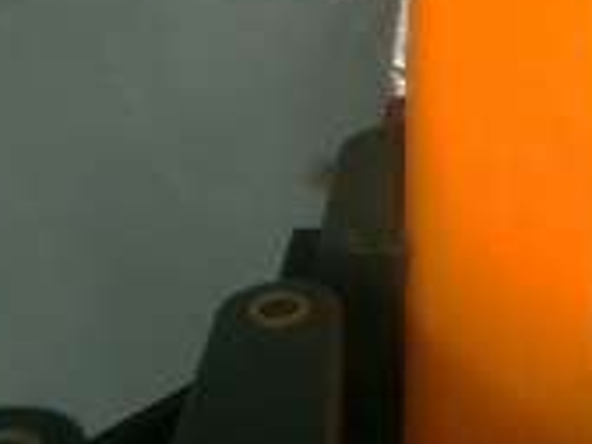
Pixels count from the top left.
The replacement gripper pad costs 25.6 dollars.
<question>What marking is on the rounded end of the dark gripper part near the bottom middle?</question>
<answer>It has a brownish ring-shaped outline around a dark centre.</answer>
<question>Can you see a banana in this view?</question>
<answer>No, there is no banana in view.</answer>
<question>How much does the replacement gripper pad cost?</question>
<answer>The replacement gripper pad costs 25.6 dollars.</answer>
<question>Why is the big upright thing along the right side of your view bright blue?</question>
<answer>It isn't blue; the big upright thing on the right is bright orange.</answer>
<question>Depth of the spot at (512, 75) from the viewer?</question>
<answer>About 8.0cm</answer>
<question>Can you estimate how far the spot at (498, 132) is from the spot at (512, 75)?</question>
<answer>About 0.7cm</answer>
